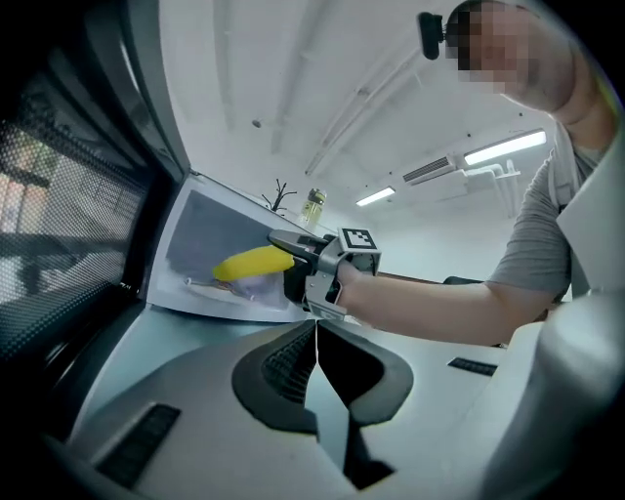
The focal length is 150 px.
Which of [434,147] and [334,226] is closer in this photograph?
[434,147]

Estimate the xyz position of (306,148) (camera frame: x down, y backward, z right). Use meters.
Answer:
(-2.413, -3.154, -0.189)

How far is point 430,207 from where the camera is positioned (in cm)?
294.4

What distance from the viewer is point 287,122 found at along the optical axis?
8.214ft

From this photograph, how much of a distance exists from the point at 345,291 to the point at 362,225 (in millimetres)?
4775

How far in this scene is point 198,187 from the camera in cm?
19.8

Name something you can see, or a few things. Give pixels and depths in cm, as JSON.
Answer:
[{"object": "corn", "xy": [254, 262], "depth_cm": 23.4}]

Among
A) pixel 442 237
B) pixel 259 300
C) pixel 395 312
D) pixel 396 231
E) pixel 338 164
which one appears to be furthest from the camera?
pixel 396 231

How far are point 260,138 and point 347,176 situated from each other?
247.0cm

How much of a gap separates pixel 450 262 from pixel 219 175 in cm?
577.2

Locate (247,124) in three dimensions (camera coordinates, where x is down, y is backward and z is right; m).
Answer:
(-2.998, -2.747, -1.595)

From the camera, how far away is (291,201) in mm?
3946

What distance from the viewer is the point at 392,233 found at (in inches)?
157.19

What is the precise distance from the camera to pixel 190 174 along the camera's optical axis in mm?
181

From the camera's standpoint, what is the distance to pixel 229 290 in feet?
1.089

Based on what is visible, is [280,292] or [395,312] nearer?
[395,312]

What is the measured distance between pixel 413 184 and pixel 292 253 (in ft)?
9.116

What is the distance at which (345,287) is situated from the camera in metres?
0.204
